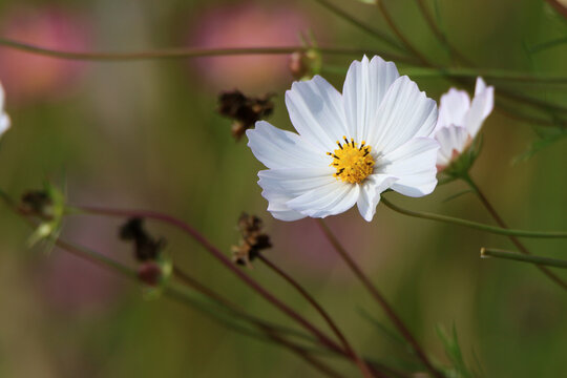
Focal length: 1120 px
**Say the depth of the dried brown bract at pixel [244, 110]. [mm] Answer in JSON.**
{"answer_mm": 438}

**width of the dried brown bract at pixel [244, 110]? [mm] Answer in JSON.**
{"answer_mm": 18}

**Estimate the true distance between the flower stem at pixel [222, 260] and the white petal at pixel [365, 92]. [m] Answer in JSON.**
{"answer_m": 0.099}

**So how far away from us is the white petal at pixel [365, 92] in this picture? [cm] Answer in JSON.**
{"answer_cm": 39.3}

